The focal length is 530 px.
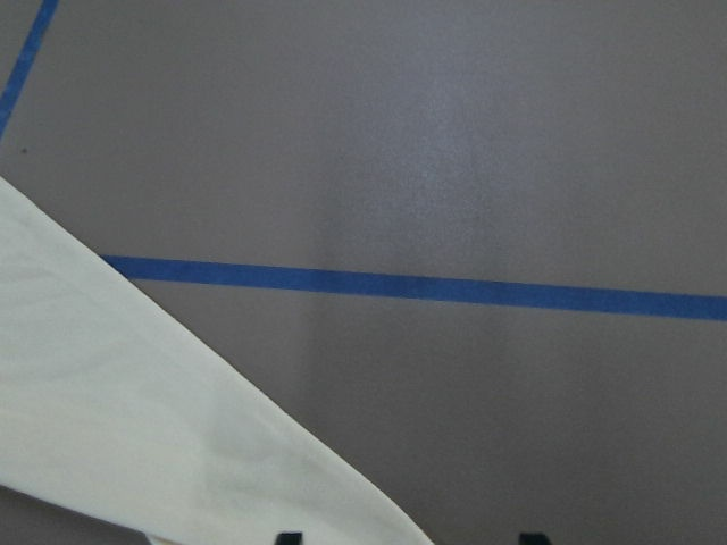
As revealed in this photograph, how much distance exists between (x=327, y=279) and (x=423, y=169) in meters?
0.067

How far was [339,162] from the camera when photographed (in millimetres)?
244

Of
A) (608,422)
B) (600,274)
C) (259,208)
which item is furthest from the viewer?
(259,208)

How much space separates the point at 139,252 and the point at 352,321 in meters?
0.102

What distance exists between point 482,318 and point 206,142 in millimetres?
154

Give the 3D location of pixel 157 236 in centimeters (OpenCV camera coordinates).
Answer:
(-9.4, -1.5, 23.8)

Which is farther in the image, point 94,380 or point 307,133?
point 307,133

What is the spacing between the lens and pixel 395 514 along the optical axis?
0.612 ft

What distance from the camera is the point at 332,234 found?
231 millimetres

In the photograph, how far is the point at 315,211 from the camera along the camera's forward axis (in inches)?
9.30

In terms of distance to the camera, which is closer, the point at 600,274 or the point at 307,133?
the point at 600,274

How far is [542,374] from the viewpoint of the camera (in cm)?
20.4

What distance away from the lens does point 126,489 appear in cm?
19.8

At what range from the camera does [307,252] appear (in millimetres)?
229

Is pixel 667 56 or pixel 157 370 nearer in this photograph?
pixel 157 370

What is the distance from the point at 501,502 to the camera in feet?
0.620

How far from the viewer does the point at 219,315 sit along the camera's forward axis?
0.729ft

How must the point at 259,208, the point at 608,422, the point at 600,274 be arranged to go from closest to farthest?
the point at 608,422
the point at 600,274
the point at 259,208

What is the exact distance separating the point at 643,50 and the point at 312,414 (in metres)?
0.231

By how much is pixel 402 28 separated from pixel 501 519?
230 mm

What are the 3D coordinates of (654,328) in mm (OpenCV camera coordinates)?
(114, 23, 207)

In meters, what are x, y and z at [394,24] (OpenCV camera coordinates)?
(0.015, -0.127, 0.271)
